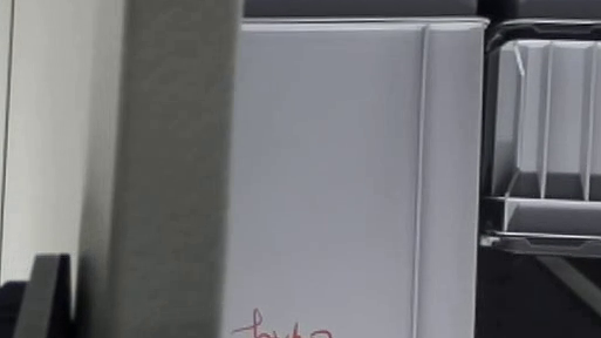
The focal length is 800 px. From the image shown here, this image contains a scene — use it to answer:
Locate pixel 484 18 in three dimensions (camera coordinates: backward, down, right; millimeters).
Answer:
(-783, -136, 161)

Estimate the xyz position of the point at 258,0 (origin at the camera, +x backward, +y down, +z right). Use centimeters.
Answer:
(-74.0, -15.3, -4.0)

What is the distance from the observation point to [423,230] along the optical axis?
2.446 feet

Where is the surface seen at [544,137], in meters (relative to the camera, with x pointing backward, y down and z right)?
(-0.759, -0.026, 0.205)

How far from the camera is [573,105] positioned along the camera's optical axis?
0.760 meters

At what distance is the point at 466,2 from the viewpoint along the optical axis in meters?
0.750

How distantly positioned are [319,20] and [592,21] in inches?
9.01

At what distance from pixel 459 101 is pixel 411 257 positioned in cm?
14.3

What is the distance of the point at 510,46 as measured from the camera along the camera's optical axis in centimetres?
75.9

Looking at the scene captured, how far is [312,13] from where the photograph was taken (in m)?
0.741

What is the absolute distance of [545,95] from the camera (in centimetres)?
75.9

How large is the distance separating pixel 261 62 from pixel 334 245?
178 millimetres

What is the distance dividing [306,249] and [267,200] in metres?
0.056

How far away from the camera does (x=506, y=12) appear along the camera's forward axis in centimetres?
76.3

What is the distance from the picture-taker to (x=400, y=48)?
747 millimetres

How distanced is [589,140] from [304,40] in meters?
0.258

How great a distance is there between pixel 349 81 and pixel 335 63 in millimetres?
20

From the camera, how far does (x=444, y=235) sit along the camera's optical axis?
74.6cm
